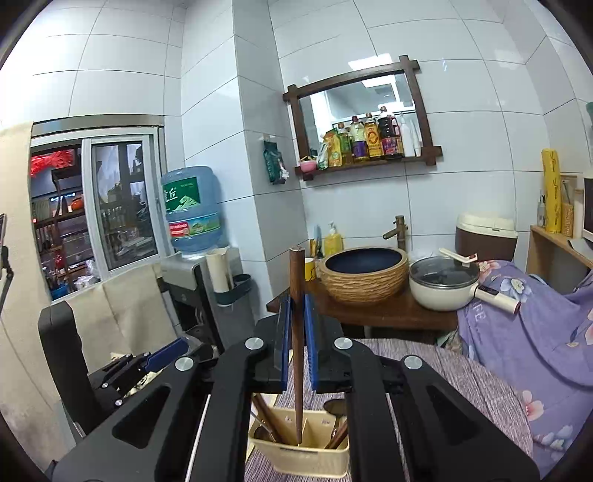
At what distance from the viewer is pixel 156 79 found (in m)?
0.919

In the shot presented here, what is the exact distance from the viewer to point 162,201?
1086 millimetres

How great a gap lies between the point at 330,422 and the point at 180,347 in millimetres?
248

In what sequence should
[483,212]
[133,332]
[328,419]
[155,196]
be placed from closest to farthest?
[328,419] → [483,212] → [133,332] → [155,196]

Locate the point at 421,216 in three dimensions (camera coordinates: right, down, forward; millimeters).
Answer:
(611, -110, 993)

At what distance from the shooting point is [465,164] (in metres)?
0.812

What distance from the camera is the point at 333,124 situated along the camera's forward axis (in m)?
1.110

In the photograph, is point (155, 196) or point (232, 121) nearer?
point (232, 121)

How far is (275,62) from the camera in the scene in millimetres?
1095

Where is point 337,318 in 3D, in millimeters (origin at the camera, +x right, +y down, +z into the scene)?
(159, 300, 820)

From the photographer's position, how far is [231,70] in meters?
0.854

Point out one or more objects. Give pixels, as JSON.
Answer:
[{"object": "brown wooden chopstick", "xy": [297, 334]}]

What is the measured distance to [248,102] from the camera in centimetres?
92.3

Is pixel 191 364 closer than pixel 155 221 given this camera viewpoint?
Yes

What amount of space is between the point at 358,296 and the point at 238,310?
599 mm

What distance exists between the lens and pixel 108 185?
0.845 meters

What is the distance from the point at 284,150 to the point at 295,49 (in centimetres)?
71.4

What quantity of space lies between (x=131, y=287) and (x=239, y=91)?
1067mm
